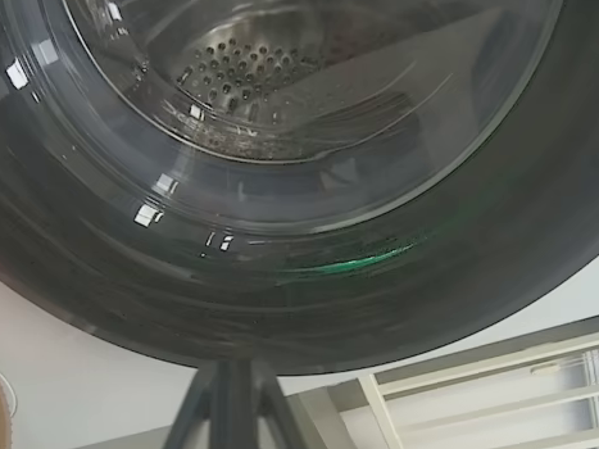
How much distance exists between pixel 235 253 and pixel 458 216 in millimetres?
139

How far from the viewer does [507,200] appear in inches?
14.69

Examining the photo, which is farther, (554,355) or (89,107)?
(554,355)

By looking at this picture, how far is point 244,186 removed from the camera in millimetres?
422

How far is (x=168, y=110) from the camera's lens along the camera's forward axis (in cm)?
41.3

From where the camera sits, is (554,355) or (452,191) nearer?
(452,191)

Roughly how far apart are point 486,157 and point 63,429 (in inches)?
16.35

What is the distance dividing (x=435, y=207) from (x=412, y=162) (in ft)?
0.101

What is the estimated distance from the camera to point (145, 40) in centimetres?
39.6

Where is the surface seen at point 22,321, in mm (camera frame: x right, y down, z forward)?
(-214, 75, 462)

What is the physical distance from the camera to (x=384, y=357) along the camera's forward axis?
1.383 feet

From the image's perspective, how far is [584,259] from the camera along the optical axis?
37.6 centimetres

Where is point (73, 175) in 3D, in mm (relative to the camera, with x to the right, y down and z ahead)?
(-140, -30, 380)

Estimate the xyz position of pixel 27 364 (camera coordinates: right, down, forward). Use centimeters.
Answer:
(-22.1, 11.5, 48.4)

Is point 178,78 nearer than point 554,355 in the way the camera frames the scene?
Yes

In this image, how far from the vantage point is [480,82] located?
366mm

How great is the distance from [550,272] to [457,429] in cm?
149.5

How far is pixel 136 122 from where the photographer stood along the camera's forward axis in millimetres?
409

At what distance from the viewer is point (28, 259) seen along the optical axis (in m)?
0.379

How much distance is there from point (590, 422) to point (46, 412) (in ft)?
5.222

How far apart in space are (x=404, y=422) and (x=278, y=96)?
152.9 cm
